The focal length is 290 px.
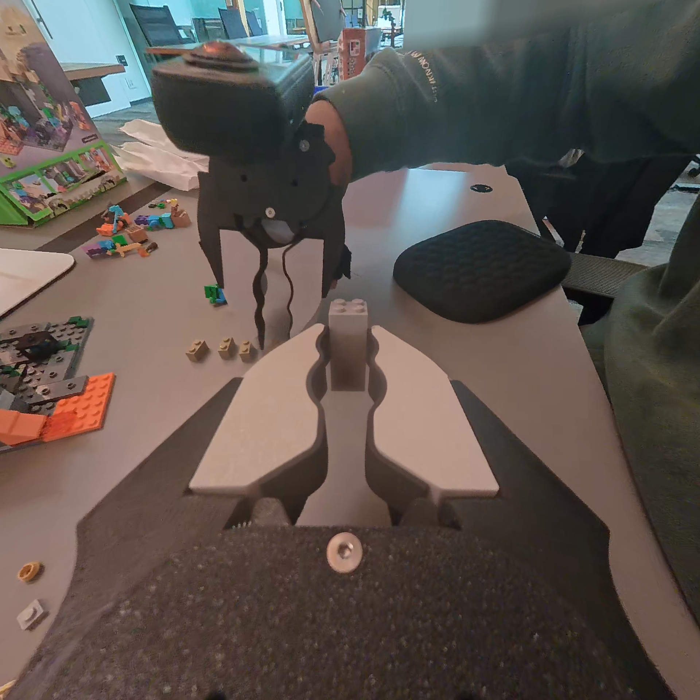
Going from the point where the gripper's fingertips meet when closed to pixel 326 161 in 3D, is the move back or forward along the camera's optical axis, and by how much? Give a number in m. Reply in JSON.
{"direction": "forward", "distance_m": 0.029}

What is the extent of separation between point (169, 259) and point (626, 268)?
0.58m

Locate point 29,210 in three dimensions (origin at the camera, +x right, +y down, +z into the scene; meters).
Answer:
(-0.422, -0.184, 0.387)

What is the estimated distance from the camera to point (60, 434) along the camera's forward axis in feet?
0.64

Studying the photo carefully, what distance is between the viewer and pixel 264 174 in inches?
6.90

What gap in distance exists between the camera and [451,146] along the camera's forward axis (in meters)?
0.25

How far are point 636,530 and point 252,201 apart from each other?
11.30 inches

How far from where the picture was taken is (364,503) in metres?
0.17

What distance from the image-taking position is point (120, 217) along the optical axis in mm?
393

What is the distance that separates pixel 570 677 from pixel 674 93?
0.33 m

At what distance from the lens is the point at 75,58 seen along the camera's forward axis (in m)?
3.79

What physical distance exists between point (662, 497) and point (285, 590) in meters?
0.21

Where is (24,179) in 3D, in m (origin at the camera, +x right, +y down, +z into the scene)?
(-0.425, -0.223, 0.384)

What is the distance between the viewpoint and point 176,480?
0.207 feet

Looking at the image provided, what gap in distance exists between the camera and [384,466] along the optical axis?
0.226ft

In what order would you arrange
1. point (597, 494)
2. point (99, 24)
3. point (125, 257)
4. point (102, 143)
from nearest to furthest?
point (597, 494) < point (125, 257) < point (102, 143) < point (99, 24)

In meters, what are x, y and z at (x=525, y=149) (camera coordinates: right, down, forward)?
(0.156, -0.178, 0.260)

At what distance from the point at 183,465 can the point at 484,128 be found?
30.9cm

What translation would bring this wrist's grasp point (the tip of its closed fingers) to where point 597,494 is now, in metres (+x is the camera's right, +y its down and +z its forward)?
(0.145, 0.093, 0.027)

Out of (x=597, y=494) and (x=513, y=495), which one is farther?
(x=597, y=494)

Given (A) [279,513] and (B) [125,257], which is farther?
(B) [125,257]

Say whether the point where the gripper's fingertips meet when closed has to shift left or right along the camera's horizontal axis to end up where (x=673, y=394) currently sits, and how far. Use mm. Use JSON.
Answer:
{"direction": "right", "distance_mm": 190}

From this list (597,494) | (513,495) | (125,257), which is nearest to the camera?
(513,495)

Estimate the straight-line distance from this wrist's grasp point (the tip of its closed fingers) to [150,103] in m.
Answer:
6.57

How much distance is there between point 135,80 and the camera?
4494 millimetres

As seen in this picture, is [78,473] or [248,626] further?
[78,473]

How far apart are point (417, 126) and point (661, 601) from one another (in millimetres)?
322
